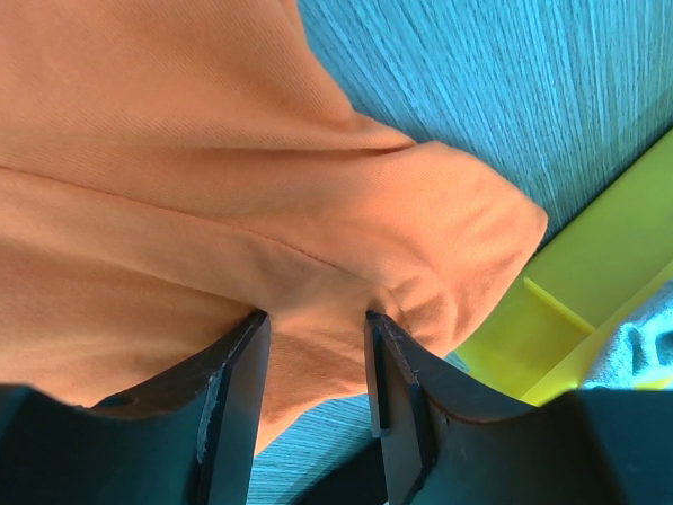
<question>How far away does the orange cloth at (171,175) sit from the point where this was shot? A rough figure will do.</question>
<answer>11 cm</answer>
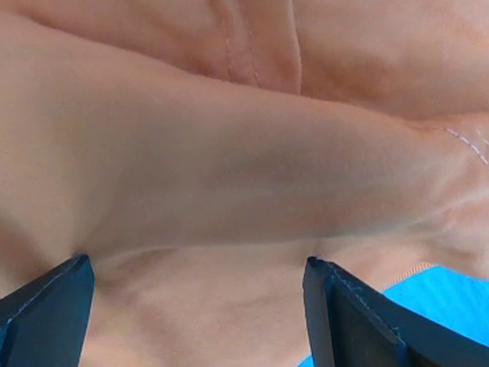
<question>How far away does the cloth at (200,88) sit from the point where this was shot? A rough figure will do.</question>
<answer>13 cm</answer>
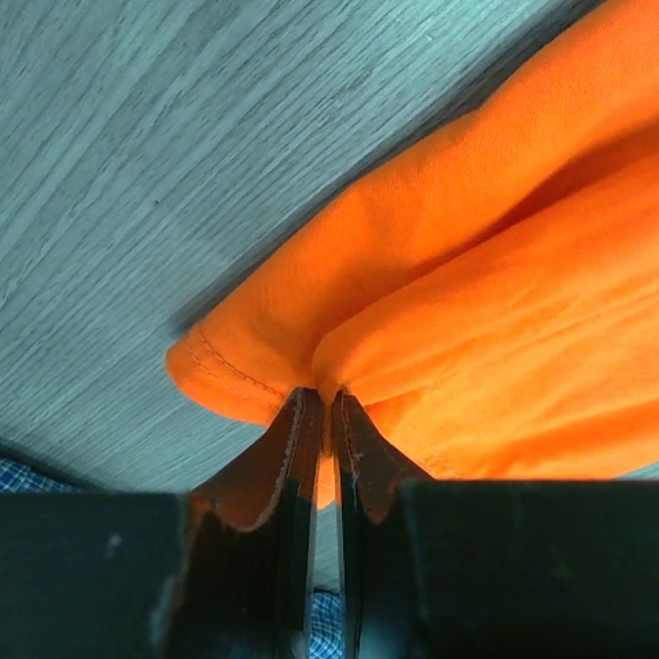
<question>How far away does the orange cloth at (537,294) sit from the point where this was shot? A rough figure will do.</question>
<answer>13 cm</answer>
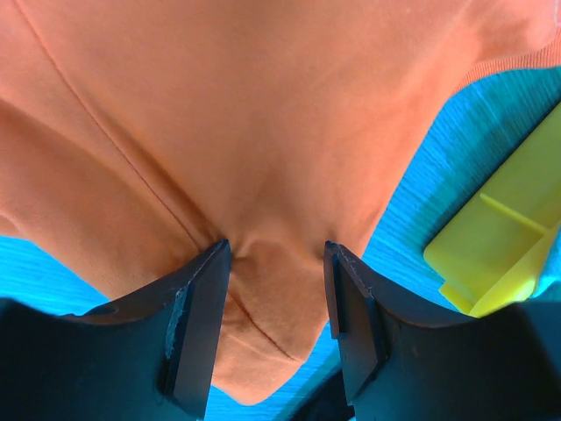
<question>How far away does the orange cloth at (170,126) sit from the point where this was shot? A rough figure will do.</question>
<answer>11 cm</answer>
